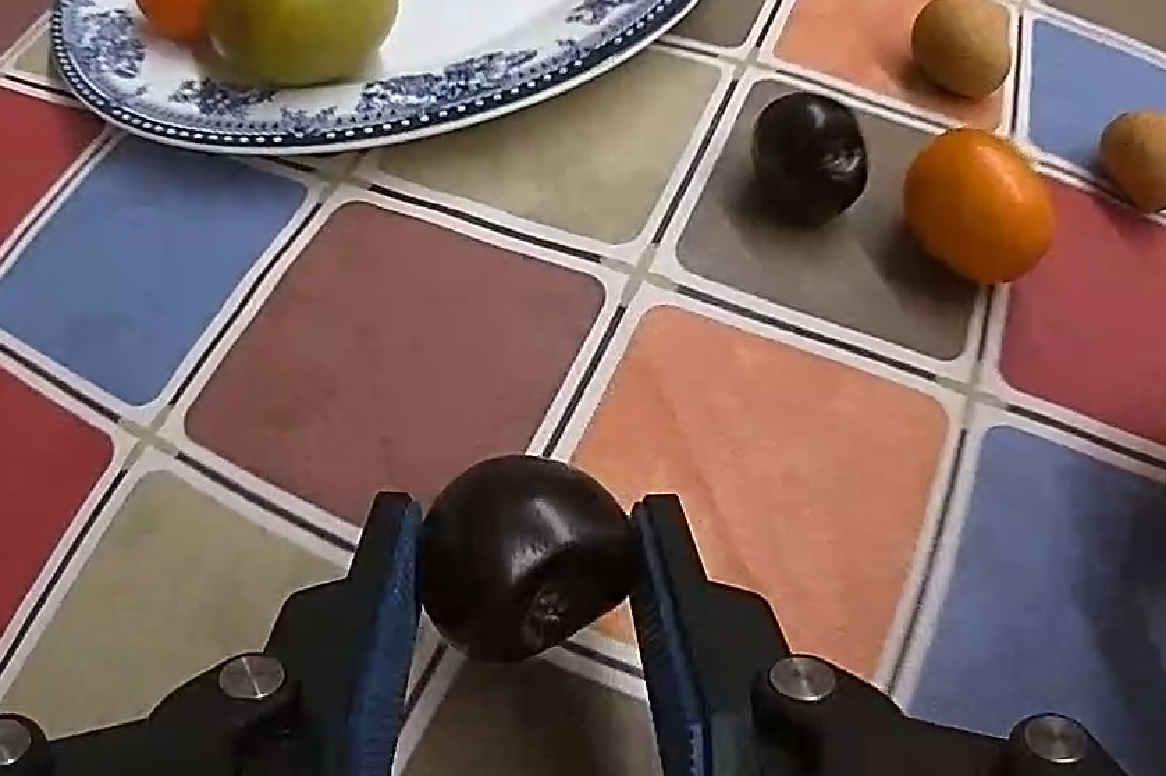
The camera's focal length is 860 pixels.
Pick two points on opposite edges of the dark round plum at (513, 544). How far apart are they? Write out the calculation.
Real span ≈ 2.6 cm
Endpoints: (465, 472), (572, 633)
Apparent span = √((572 − 465)² + (633 − 472)²) = 193 px
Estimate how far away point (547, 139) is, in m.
0.20
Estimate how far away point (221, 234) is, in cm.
18.9
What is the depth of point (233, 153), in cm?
18.6
